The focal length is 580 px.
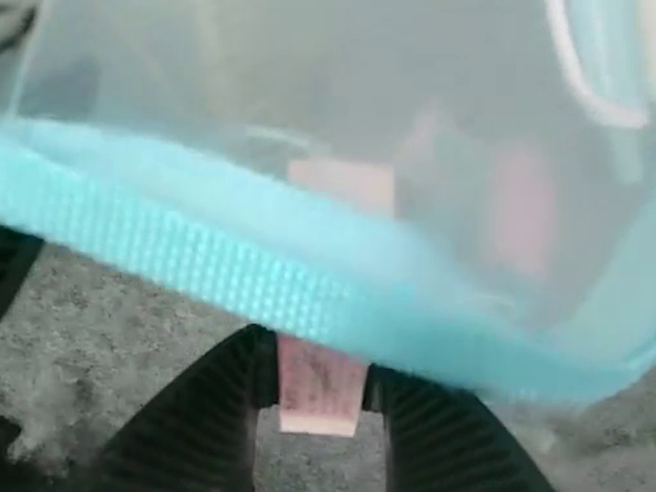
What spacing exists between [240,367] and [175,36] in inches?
4.03

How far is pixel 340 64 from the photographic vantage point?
0.173 m

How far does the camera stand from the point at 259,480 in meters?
0.267

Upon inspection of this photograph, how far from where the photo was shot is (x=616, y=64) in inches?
6.35

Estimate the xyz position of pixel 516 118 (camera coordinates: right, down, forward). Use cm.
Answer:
(5.9, -4.0, 18.0)

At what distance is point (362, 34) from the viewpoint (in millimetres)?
170

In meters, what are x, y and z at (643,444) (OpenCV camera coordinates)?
(0.128, 0.081, 0.232)

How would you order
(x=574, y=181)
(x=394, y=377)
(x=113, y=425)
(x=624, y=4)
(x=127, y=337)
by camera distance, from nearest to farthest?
(x=394, y=377) → (x=624, y=4) → (x=574, y=181) → (x=127, y=337) → (x=113, y=425)

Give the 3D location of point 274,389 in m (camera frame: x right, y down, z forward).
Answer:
(-0.010, 0.027, 0.111)

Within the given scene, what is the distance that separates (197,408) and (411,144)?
117mm

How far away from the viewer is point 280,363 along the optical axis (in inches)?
4.45

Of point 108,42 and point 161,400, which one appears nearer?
point 161,400

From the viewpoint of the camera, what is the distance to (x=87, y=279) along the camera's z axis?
214 mm

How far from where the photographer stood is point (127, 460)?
0.280ft

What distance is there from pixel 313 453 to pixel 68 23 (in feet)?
0.611

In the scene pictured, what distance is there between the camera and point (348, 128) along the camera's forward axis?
0.182 m

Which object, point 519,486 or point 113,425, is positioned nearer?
point 519,486

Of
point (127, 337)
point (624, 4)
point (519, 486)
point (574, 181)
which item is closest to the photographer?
point (519, 486)

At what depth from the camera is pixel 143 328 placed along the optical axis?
0.736 ft

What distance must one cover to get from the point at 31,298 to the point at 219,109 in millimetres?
108

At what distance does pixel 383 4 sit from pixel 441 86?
0.029 metres

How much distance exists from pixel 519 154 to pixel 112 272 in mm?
145

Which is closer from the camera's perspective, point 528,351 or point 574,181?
point 528,351
